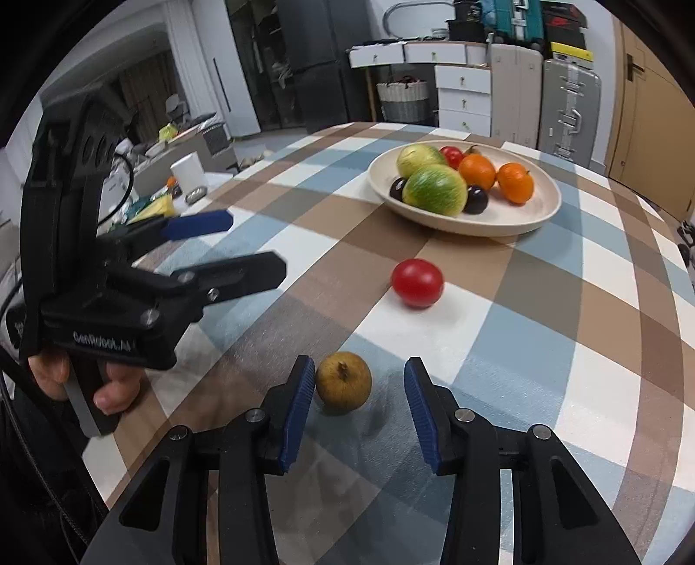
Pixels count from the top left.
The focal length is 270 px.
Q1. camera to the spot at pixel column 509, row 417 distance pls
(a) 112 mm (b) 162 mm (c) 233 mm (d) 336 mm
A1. a

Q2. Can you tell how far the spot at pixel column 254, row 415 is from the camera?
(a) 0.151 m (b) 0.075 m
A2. b

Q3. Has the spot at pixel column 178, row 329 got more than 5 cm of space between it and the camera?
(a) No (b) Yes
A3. b

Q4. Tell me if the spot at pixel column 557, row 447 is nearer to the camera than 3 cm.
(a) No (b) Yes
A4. a

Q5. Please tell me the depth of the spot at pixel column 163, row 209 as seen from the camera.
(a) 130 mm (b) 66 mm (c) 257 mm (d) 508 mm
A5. d

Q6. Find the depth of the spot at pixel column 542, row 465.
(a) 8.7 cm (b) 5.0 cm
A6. b

